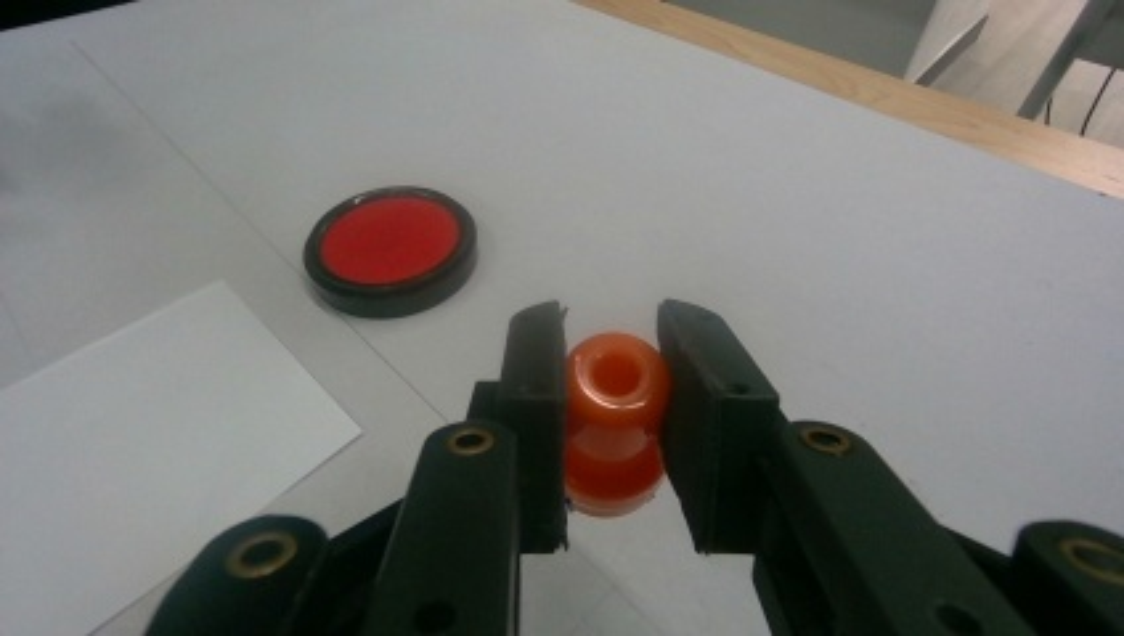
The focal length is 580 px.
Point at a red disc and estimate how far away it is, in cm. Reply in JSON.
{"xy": [391, 239], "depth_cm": 23.4}
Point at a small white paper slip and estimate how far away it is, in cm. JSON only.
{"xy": [165, 430], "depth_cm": 18.8}
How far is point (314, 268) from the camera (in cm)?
22.1
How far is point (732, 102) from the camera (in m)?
0.336
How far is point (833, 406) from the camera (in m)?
0.193
